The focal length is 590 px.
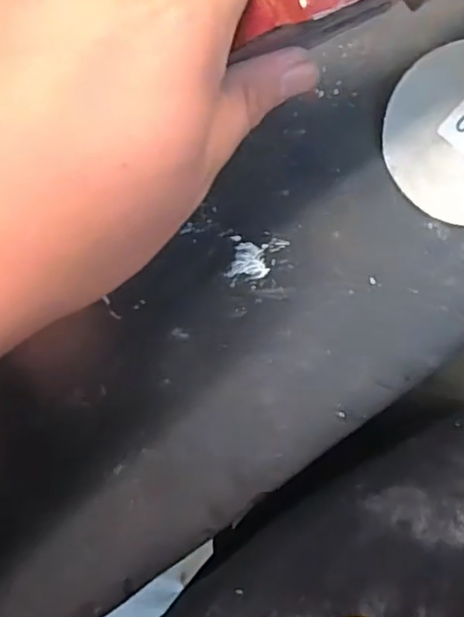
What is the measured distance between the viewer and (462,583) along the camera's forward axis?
0.251 metres

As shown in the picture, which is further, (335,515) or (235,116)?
(335,515)

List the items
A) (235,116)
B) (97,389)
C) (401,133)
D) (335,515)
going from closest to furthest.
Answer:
(235,116)
(401,133)
(97,389)
(335,515)

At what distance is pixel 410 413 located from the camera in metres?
0.373

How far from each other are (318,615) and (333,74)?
21.7 centimetres

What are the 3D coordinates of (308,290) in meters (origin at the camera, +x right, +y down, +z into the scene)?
(0.032, -0.008, 0.251)

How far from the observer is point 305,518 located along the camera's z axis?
0.309m

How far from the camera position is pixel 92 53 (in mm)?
125

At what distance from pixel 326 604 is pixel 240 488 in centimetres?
5.4

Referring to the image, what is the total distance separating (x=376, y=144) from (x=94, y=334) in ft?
0.472

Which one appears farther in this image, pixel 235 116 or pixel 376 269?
pixel 376 269

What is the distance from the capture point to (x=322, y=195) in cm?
24.6

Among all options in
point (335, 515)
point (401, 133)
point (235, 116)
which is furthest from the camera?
point (335, 515)

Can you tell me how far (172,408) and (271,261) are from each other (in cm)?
7.6

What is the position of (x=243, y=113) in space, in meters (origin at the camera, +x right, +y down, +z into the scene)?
(0.003, -0.059, 0.173)

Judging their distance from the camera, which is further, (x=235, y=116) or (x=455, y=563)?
(x=455, y=563)

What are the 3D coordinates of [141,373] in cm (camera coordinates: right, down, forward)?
(-3.9, 2.7, 26.0)

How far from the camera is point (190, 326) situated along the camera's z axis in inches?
10.05

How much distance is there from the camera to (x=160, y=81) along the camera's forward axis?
132 millimetres

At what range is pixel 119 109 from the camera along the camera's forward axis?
12.9 cm

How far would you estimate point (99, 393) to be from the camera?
0.262m

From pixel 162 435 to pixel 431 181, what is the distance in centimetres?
15.5

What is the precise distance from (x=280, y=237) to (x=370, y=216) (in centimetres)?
3.8
